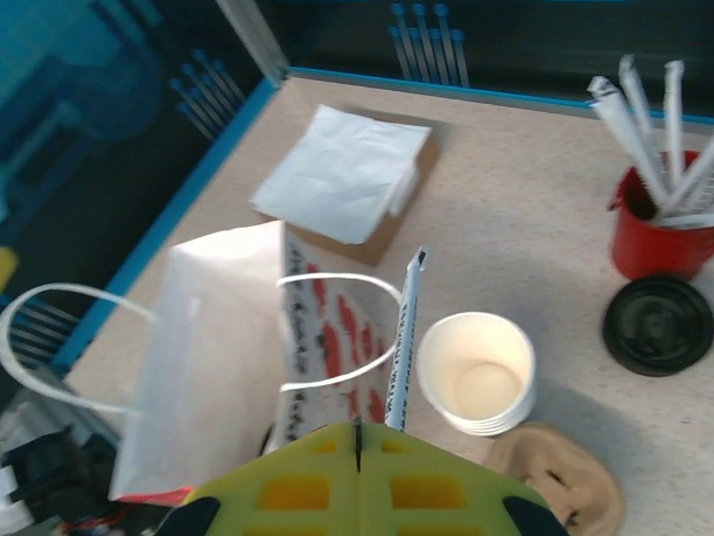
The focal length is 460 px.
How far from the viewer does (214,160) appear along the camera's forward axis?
902 mm

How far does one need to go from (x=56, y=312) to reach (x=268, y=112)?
0.532 meters

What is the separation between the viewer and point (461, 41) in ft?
2.251

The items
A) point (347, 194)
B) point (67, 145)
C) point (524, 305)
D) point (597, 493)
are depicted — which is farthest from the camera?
point (67, 145)

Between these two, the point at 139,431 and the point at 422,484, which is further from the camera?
the point at 139,431

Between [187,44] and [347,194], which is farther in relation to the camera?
[187,44]

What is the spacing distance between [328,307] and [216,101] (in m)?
0.670

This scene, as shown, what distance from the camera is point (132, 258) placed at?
2.798ft

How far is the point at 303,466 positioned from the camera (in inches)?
2.78

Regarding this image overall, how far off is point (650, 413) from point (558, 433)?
128mm

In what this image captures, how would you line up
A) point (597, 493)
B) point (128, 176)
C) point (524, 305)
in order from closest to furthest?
1. point (597, 493)
2. point (524, 305)
3. point (128, 176)

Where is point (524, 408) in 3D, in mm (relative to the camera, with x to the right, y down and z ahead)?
(132, 111, 359)

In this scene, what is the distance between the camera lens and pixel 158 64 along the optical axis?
793mm

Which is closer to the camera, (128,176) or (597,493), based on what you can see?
(597,493)

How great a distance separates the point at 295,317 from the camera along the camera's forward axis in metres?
0.339

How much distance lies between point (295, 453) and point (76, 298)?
880 millimetres

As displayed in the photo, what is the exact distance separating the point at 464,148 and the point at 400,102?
6.60 inches

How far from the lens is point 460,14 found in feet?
2.126

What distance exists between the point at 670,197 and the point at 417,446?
476 mm

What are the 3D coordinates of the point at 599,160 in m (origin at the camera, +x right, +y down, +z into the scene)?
(0.314, -0.139, 0.594)

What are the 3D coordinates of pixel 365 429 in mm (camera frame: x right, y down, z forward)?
(2, 30, 85)

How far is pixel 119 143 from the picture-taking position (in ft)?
2.568

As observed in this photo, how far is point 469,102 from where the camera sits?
724 mm
